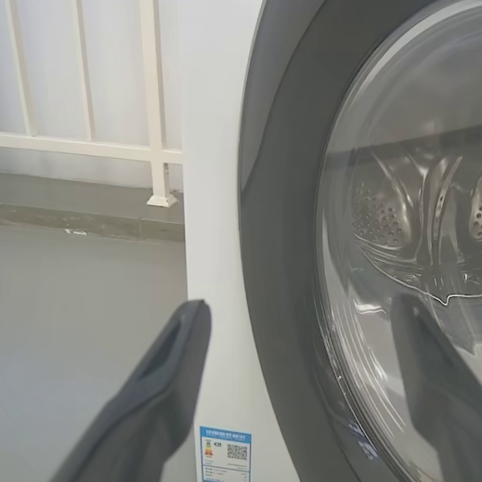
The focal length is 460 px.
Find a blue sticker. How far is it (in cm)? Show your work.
Position in the image: (225, 445)
Endpoints: (201, 457), (251, 458)
Size in the image = √((251 − 201)² + (458 − 457)²) = 50 px
Physical size ≈ 6.2 cm
Distance = focal length × physical size / size in the image = 460 × 6.2 / 50 = 57.0 cm
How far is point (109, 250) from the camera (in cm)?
119.0
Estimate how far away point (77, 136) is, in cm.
122.2
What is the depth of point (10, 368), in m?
0.79
